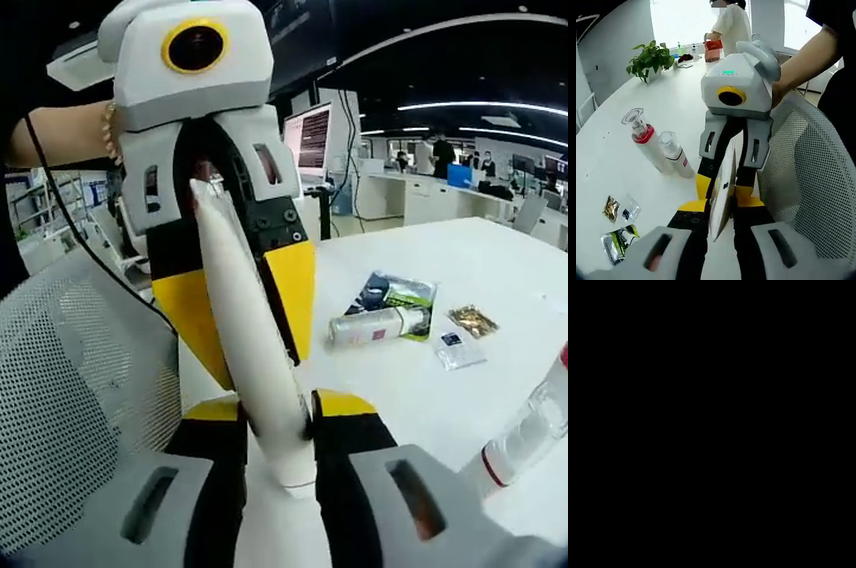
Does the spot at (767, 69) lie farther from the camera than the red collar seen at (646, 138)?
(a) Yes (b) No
b
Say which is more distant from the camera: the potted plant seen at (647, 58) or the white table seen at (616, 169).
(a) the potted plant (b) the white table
a
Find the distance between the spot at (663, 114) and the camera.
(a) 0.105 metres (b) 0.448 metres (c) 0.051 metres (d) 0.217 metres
b
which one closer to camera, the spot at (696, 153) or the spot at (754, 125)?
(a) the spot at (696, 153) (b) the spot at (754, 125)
b
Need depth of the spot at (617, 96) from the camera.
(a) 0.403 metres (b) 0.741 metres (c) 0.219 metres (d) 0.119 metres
b
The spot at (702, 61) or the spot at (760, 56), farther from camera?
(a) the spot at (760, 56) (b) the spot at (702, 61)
b
